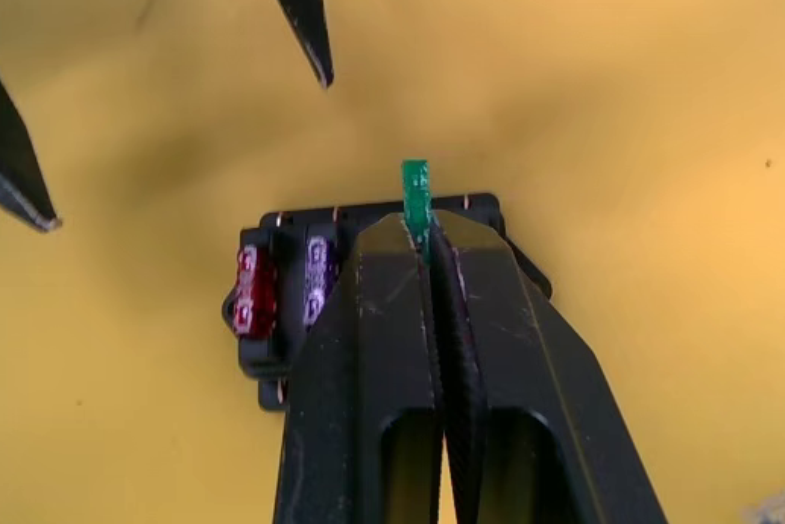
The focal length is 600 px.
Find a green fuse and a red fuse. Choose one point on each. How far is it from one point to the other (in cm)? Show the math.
Green fuse: at (418, 216), depth ≈ 9.3 cm
Red fuse: at (255, 304), depth ≈ 14.0 cm
Offset in the image plane ≈ 4.1 cm
Depth offset = 14.0 - 9.3 = 4.7 cm
Total distance = √(offset in the image plane² + depth offset²) = √(4.1² + 4.7²) = 6.2 cm
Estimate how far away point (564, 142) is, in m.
0.16
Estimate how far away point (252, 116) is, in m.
0.18
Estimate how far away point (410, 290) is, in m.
0.07
